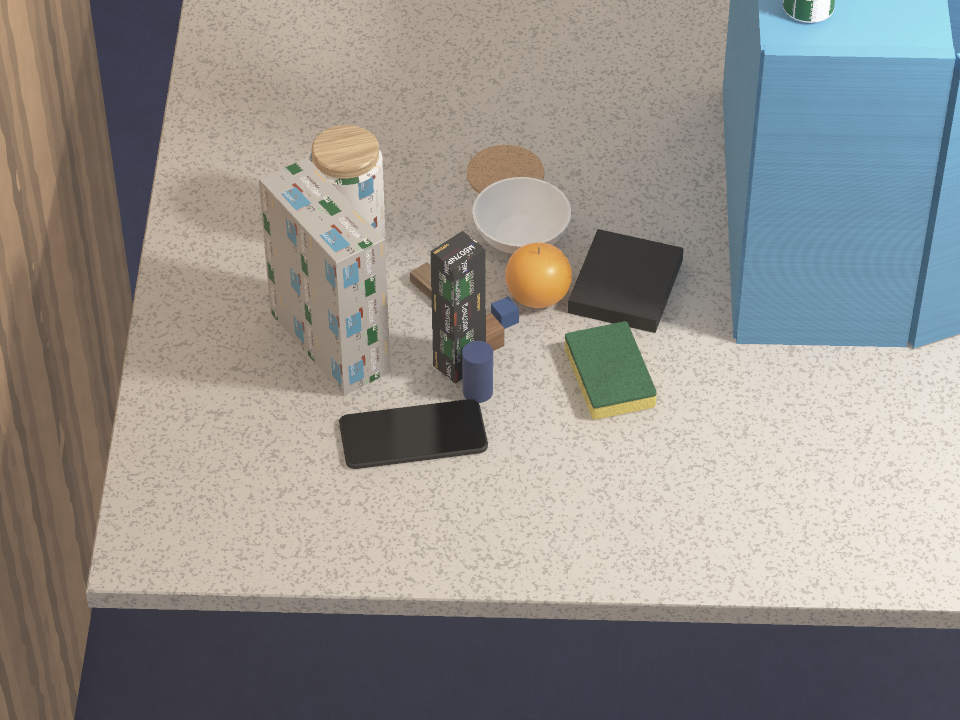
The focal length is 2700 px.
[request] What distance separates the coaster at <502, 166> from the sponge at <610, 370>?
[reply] About 1.2 ft
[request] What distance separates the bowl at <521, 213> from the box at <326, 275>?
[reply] About 1.2 ft
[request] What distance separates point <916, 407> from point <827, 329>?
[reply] About 0.4 ft
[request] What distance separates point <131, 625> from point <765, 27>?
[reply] About 4.7 ft
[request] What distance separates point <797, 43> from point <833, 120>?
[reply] About 0.3 ft
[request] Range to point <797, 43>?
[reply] About 9.0 ft
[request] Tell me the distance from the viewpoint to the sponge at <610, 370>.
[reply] About 9.8 ft
